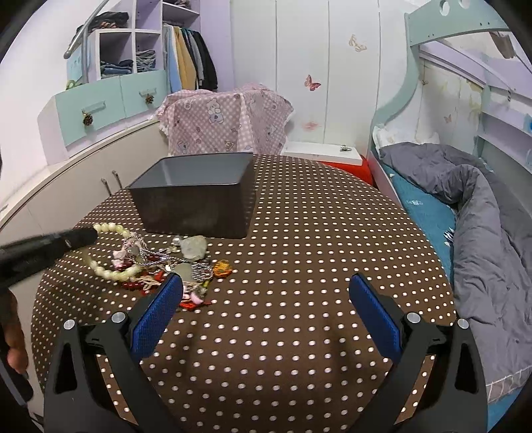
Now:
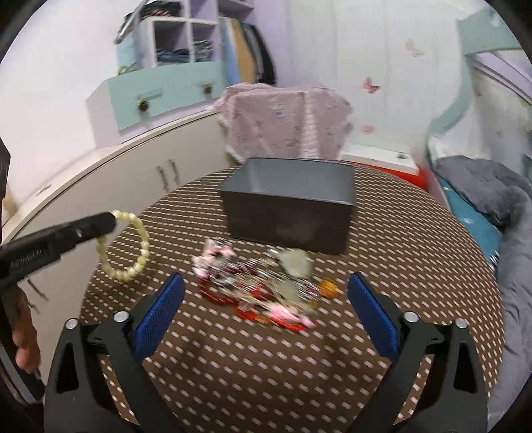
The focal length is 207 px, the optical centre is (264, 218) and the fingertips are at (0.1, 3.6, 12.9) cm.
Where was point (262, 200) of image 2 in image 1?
[165, 192]
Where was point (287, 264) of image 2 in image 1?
[185, 249]
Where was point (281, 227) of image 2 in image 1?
[185, 217]
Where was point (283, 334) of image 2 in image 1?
[178, 312]
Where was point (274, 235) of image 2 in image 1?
[182, 225]
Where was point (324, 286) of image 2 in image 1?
[217, 267]
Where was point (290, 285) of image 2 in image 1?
[187, 267]
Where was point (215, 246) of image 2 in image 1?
[130, 240]
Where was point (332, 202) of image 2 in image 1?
[221, 184]
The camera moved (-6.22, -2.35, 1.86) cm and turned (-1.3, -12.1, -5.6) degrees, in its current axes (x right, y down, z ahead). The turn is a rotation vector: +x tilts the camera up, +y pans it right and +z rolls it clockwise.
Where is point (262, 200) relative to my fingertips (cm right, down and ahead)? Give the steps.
Same point in image 1: (165, 192)
Lens distortion: too large to triangulate
Depth by eye: about 20.0 cm
Right of the camera = (x - centre x) * depth / focal length = (262 - 264) * 20.0 / 207 = -0.2 cm
Down from the camera = (y - centre y) * depth / focal length = (200 - 218) * 20.0 / 207 = -1.7 cm
From the fingertips = (right, down, depth) - fingertips = (-0.2, -1.7, 20.0) - (0.1, 3.6, 12.9) = (-0.3, -5.3, 7.1) cm
Would the fingertips close on that exact spot? no
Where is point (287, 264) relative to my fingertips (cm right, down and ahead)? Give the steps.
Same point in image 1: (185, 249)
Lens distortion: too large to triangulate
Depth by eye: about 19.7 cm
Right of the camera: about 2.2 cm
Down from the camera: about 4.6 cm
From the fingertips = (right, down, depth) - fingertips = (2.2, 4.6, 19.7) - (0.1, 3.6, 12.9) = (2.1, 1.0, 6.8) cm
Would the fingertips close on that exact spot? no
